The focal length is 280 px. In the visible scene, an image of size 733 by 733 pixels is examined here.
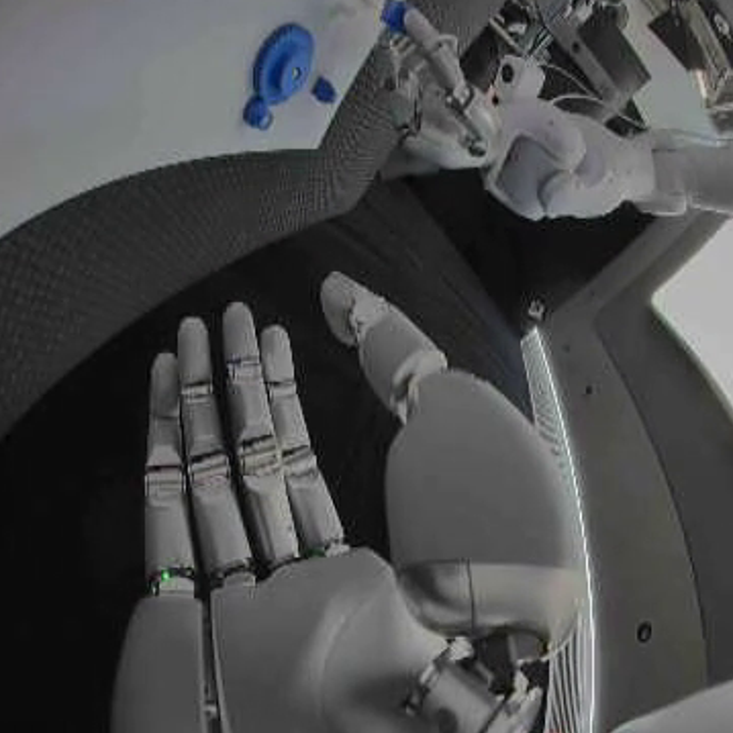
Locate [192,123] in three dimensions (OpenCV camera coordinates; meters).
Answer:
(-0.123, -0.146, 0.148)

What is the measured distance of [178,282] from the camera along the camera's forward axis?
263 millimetres

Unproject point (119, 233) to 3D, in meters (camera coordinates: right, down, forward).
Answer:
(-0.186, -0.087, 0.150)

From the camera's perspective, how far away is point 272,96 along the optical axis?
18.3cm

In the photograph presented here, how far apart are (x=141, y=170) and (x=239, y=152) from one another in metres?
0.105

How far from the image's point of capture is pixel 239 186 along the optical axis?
0.845 ft

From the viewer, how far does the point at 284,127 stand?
246 mm

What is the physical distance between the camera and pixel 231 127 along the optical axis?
18.4 centimetres

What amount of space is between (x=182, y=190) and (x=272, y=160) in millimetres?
121

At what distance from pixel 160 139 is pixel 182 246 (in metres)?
0.115

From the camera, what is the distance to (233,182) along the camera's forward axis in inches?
9.60

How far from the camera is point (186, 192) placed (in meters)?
0.194

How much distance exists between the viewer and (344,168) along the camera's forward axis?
0.461m

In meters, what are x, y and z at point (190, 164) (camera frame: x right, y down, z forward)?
(-0.141, -0.137, 0.177)

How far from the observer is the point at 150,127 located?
0.119m

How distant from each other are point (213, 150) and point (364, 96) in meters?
0.254
